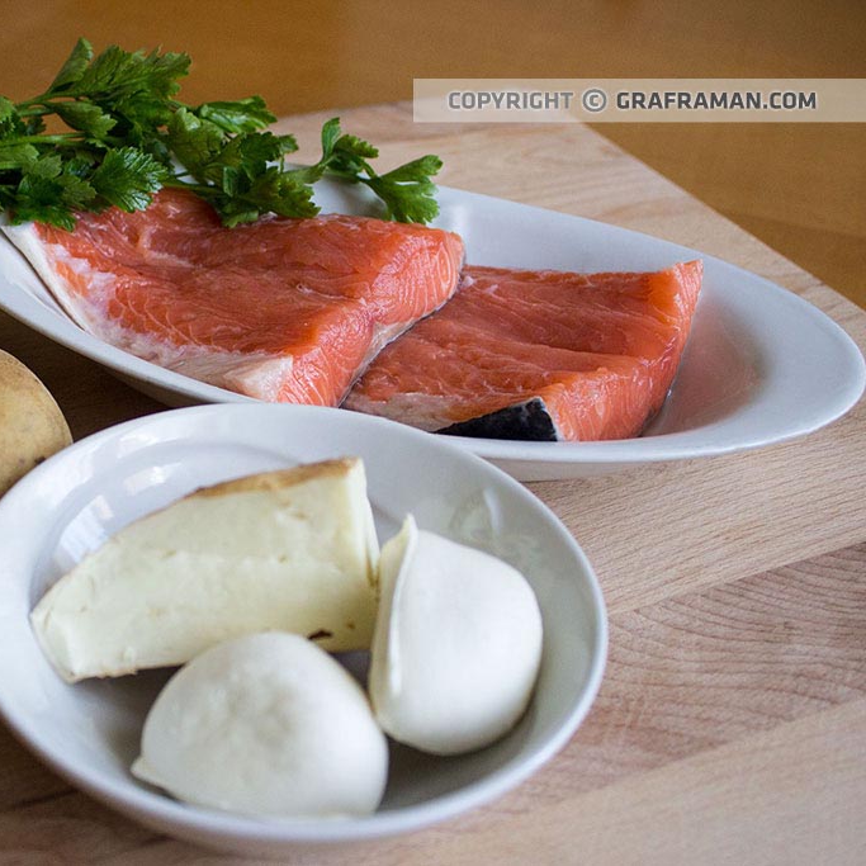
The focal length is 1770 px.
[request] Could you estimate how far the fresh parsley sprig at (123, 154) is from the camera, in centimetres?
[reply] 62.0 cm
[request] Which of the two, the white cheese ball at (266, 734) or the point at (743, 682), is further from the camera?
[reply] The point at (743, 682)
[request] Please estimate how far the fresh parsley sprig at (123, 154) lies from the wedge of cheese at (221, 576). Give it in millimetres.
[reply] 228 mm
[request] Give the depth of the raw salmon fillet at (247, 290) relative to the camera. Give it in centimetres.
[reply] 61.3 cm
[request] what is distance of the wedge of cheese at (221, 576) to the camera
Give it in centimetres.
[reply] 43.9 cm
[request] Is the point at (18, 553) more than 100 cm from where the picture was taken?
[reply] No
